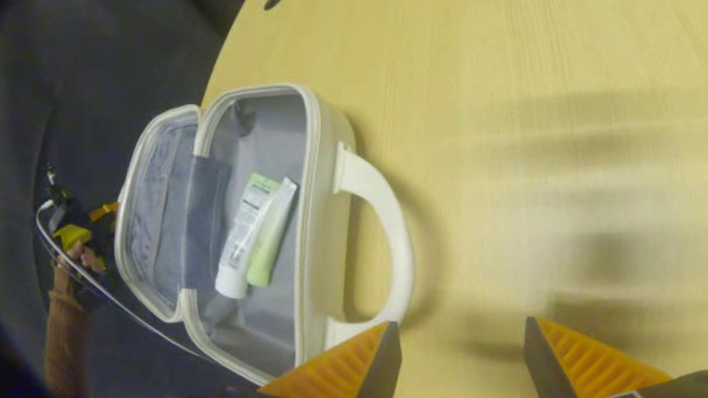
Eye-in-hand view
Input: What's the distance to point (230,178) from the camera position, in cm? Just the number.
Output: 38.9
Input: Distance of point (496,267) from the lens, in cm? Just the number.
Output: 19.4
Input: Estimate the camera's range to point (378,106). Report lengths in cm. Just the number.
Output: 28.2
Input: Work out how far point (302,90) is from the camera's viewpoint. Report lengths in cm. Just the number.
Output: 24.0
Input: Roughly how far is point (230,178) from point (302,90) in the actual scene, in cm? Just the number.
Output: 19.7
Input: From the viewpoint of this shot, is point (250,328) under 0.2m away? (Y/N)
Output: N
